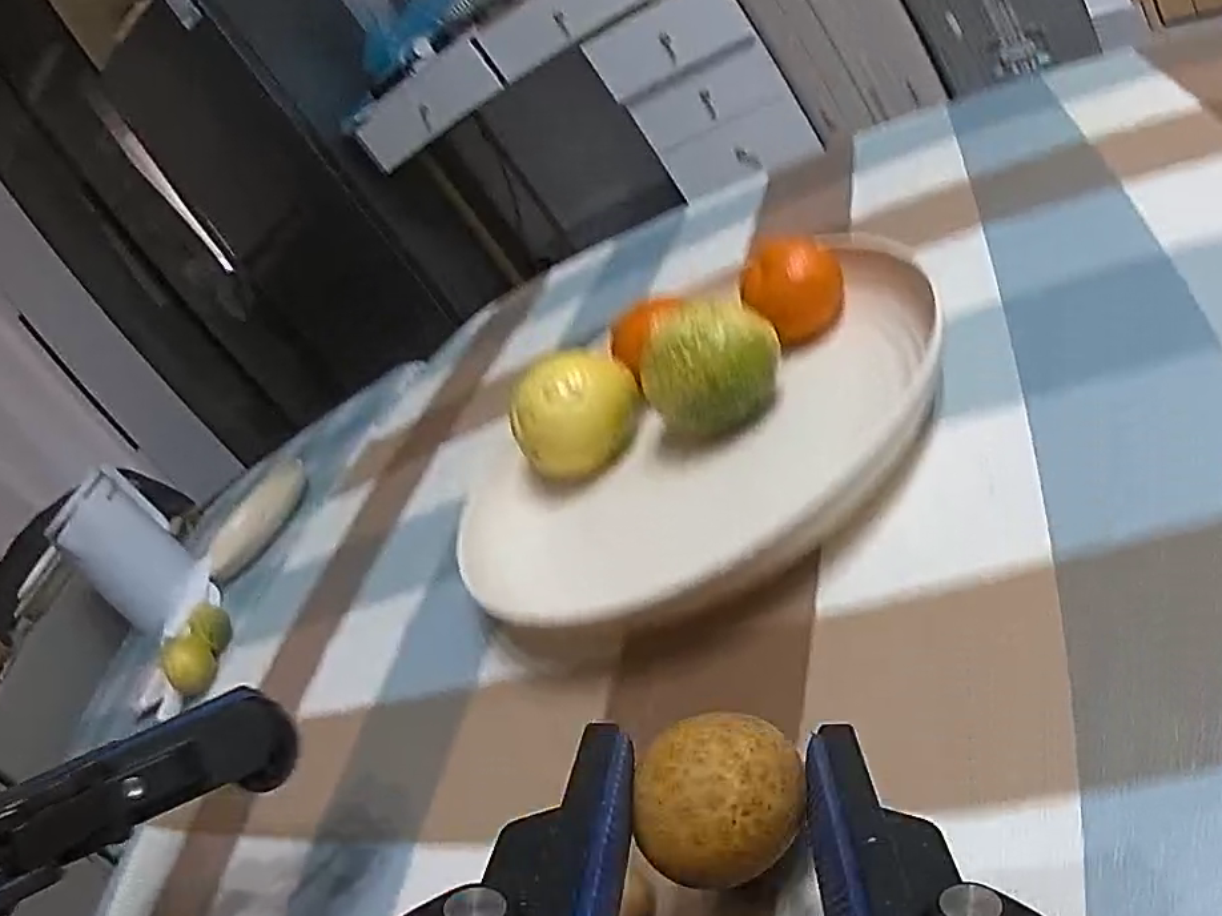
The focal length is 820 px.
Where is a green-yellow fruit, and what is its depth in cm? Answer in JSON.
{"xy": [714, 366], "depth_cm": 27.0}
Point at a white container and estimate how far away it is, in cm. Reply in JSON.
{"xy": [125, 550], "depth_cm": 93.8}
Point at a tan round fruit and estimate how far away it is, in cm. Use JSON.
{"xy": [716, 799], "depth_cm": 12.2}
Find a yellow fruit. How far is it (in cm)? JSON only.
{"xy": [573, 413], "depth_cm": 30.4}
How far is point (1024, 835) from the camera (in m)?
0.147
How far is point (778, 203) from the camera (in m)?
0.464
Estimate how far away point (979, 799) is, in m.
0.157
